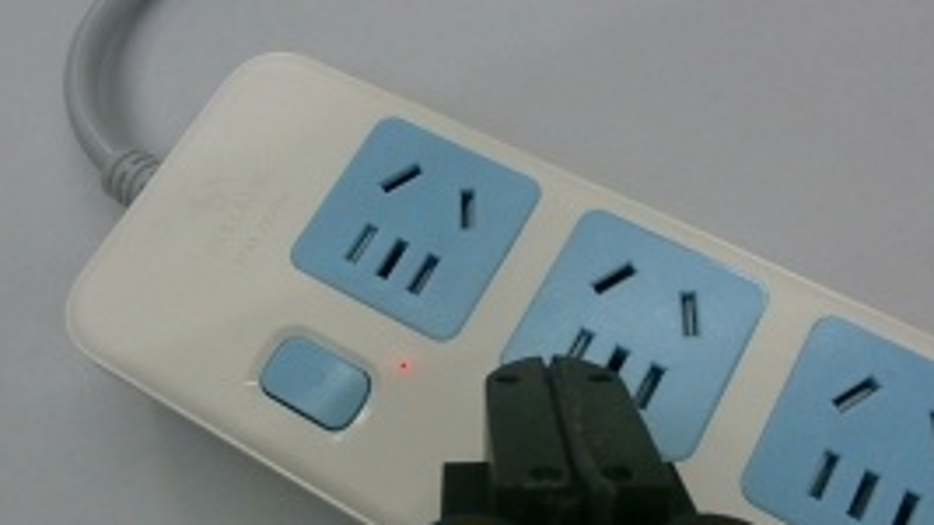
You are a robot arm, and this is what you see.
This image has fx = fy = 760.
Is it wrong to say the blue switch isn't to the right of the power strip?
No.
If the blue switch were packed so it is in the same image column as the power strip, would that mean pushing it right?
Yes.
